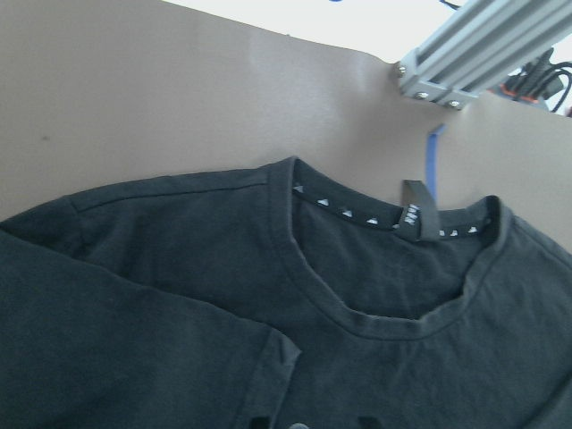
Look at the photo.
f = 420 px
Q1. In this picture, how far from the camera is the surface at x=400, y=198?
A1. About 0.326 m.

Q2. Next, the distance between the surface at x=154, y=200 and the surface at x=157, y=407.
A2. About 0.118 m.

Q3. Which is closer to where the photo was taken from, the surface at x=430, y=309 or the surface at x=157, y=407?
A3. The surface at x=157, y=407.

Q4. The surface at x=471, y=78: more than 0.7 m from the lens or not? Reply YES or NO.
A4. NO.

Q5. Given the surface at x=405, y=217 and the surface at x=58, y=47, return the one farther from the camera.
A5. The surface at x=405, y=217.

Q6. Need depth of the surface at x=154, y=200 from the camera.
A6. About 0.252 m.

Q7. what's the real distance the surface at x=400, y=198 to the surface at x=430, y=309
A7. About 0.087 m.

